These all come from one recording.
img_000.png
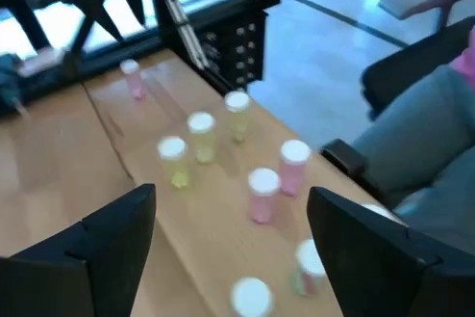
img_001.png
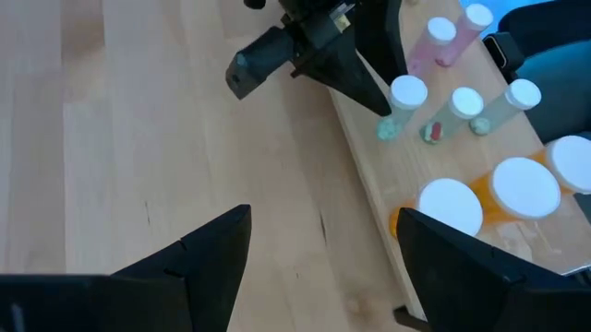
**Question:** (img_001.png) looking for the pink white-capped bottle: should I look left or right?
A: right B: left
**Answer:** A

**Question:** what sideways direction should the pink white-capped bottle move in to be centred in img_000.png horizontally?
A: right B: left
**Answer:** A

